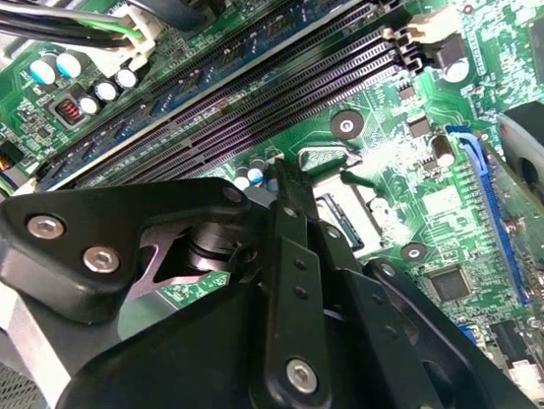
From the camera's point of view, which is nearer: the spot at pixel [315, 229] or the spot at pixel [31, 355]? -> The spot at pixel [31, 355]
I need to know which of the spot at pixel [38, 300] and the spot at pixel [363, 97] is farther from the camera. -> The spot at pixel [363, 97]
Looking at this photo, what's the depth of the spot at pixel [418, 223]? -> 174 mm
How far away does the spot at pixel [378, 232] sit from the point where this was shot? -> 172 mm
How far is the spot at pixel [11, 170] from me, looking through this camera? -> 160 mm
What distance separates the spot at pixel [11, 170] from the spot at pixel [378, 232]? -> 160 mm
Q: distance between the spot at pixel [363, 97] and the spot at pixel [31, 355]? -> 123 mm
